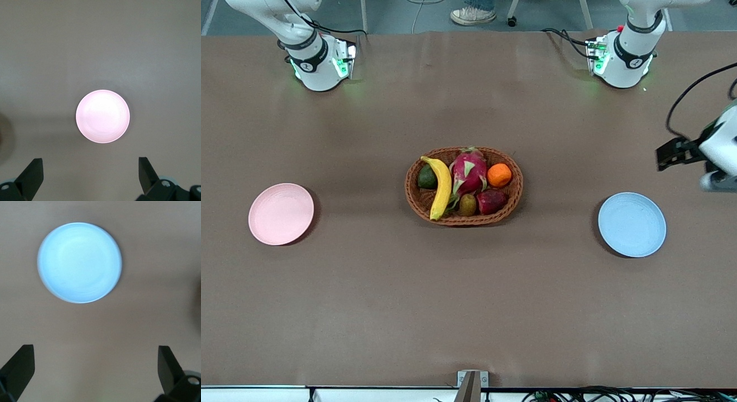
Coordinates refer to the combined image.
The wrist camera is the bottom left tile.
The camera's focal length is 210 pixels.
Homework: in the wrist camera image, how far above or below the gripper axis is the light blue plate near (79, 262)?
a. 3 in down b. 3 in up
b. 3 in up
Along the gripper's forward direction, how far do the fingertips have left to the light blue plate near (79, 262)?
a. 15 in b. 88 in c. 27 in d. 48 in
a. 15 in
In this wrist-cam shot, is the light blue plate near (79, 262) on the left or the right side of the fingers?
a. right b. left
b. left
